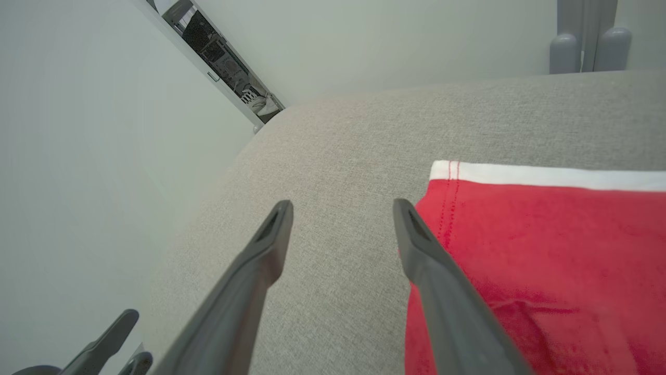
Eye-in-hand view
What is the range offset of the surface at (98, 237) behind the garment at (547, 249)? Answer in cm.
Answer:
Just about 58.1 cm.
Compute the depth of the surface at (49, 171) in camera coordinates. Answer in cm.
Answer:
Estimated at 60.5 cm.
Work out how far the surface at (471, 249) is from the camera's viewpoint. Answer in cm.
Answer:
Looks like 12.4 cm.
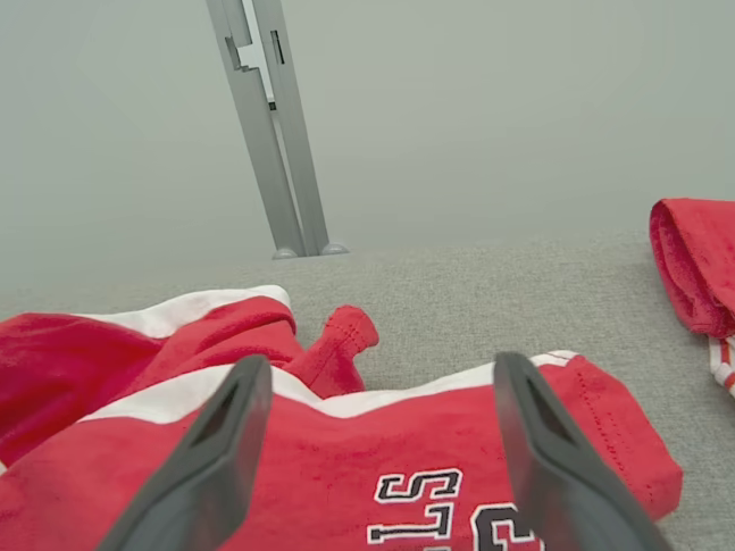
What is the range offset of the surface at (360, 183) behind the surface at (678, 452)? Answer in cm.
Answer:
Just about 51.7 cm.
Compute the depth of the shorts at (316, 487) in camera coordinates. Answer in cm.
Answer:
Estimated at 16.3 cm.
Work out how far the surface at (273, 472) is from the camera's viewpoint. Answer in cm.
Answer:
Looks like 16.5 cm.
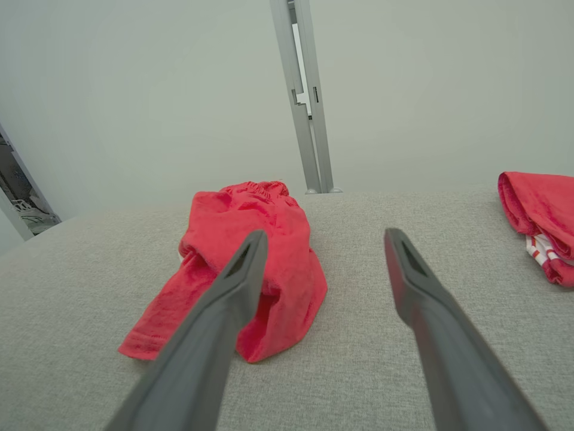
What is the range offset of the surface at (137, 213) behind the garment at (283, 254)? Answer in cm.
Answer:
Just about 34.5 cm.
Compute the depth of the surface at (501, 325) in camera coordinates. Answer in cm.
Answer:
Estimated at 20.6 cm.
Work out how far the surface at (492, 234) is from the camera's viewpoint. Answer in cm.
Answer:
Looks like 29.6 cm.
